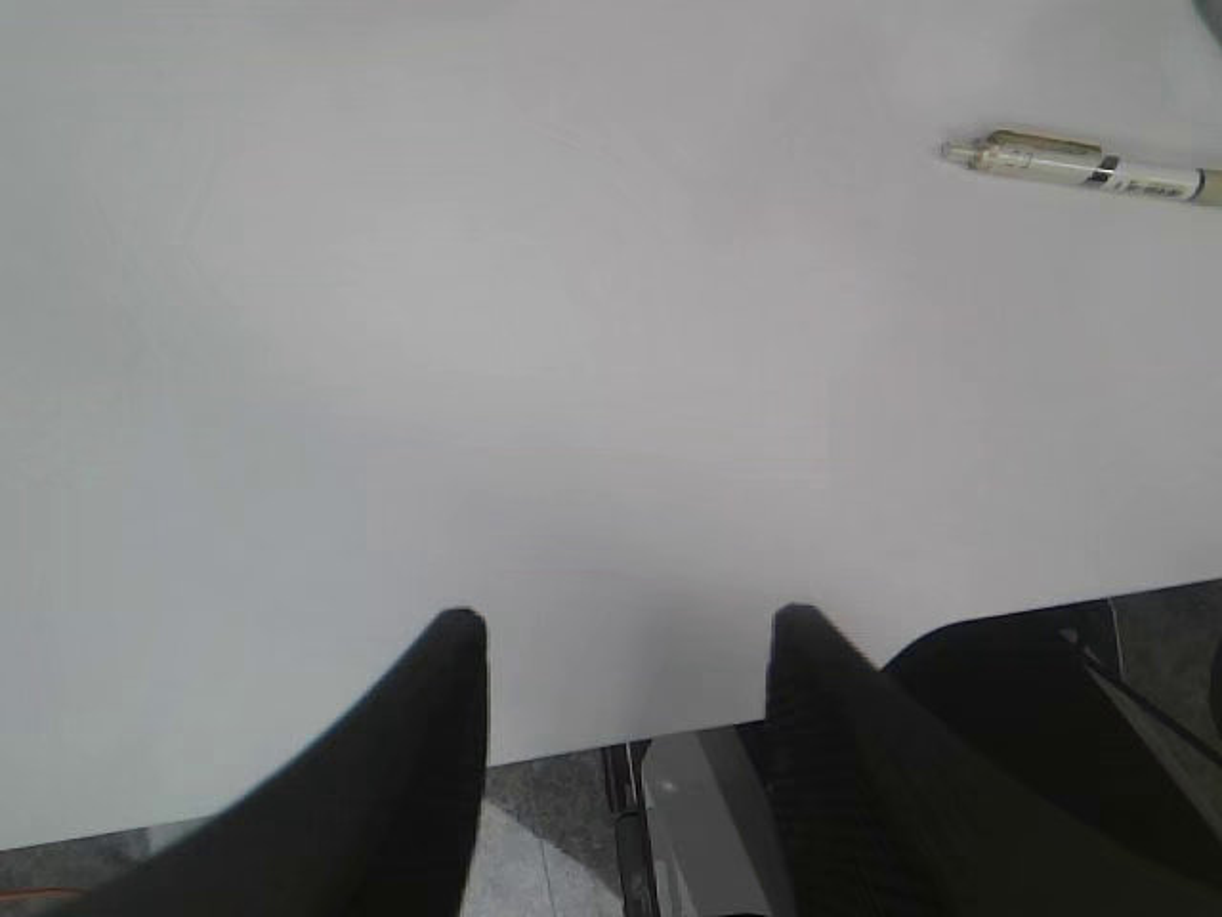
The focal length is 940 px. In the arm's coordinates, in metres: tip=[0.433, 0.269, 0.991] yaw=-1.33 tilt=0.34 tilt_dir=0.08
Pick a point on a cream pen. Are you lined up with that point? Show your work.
Cream pen: pixel (1089, 169)
Spot straight below the gripper: (586, 495)
Error right in the image ≈ 0.182 m
Error up in the image ≈ 0.121 m
Image right, in the arm's axes = (cos(yaw), sin(yaw)) = (cos(-1.33), sin(-1.33)) = (0.238, -0.971)
Image up, in the arm's axes = (-sin(yaw), cos(yaw)) = (0.971, 0.238)
Move = error right * image right + error up * image up = 0.182 * (0.238, -0.971) + 0.121 * (0.971, 0.238) = (0.161, -0.148) m
New position = tip + move = (0.433, 0.269) + (0.161, -0.148) = (0.594, 0.121) m
Length of the move = sqrt(0.161^2 + (-0.148)^2) = 0.219 m
Lined up (within 0.02 m)? 0.219 >= 0.02, so no
